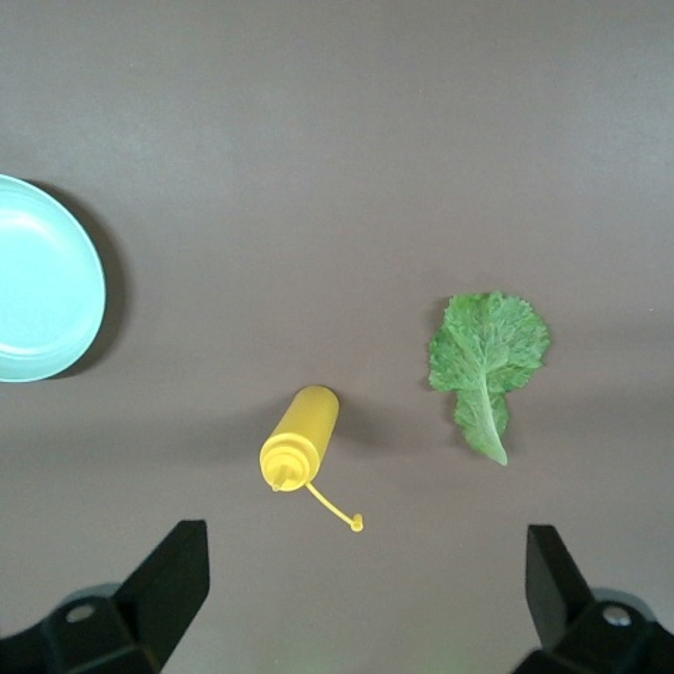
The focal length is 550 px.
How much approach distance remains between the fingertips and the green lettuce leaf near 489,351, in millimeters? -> Around 370 millimeters to go.
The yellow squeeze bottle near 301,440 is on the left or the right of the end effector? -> Left for the yellow squeeze bottle near 301,440.
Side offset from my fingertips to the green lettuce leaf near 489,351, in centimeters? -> That's 9.4 centimeters to the right.
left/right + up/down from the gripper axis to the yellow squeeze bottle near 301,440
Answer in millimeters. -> It's 71 millimeters to the left and 51 millimeters down.
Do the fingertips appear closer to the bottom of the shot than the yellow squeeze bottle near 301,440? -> Yes.
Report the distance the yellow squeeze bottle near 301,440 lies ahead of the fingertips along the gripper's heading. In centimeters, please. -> 26.3 centimeters along the approach axis.
